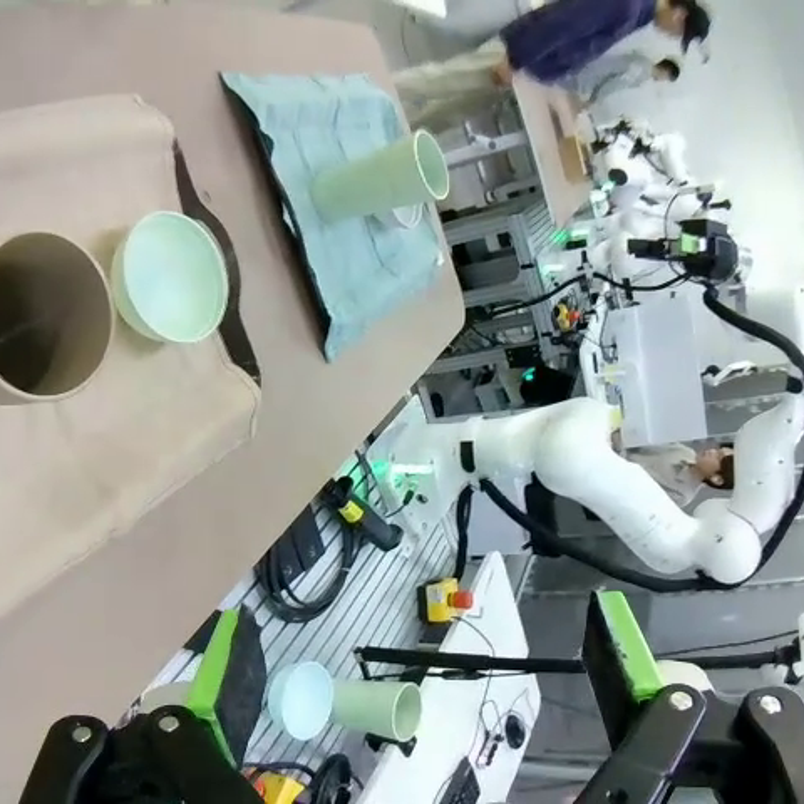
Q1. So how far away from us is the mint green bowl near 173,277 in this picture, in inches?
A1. Approx. 19.4 inches.

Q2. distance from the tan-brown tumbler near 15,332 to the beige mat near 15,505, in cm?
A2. Approx. 13.0 centimeters.

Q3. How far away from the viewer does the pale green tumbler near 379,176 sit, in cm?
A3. Approx. 67.9 centimeters.

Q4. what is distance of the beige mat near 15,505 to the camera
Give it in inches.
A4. Approx. 14.7 inches.

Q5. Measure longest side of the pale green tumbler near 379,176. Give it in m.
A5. Approx. 0.172 meters.

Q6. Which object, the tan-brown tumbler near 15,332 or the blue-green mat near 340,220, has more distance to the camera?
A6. The blue-green mat.

